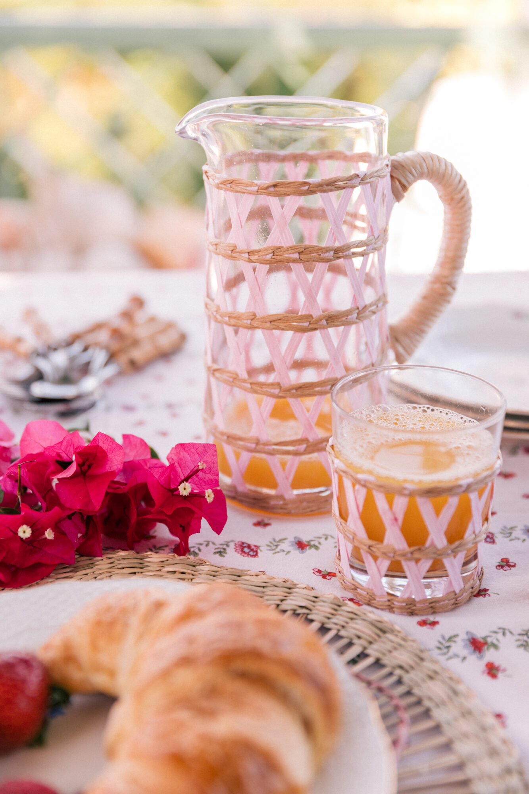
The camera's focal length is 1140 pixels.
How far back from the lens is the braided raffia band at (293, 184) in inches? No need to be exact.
23 inches.
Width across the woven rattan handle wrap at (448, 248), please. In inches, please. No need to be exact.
2 inches.
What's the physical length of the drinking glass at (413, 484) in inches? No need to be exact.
5 inches.
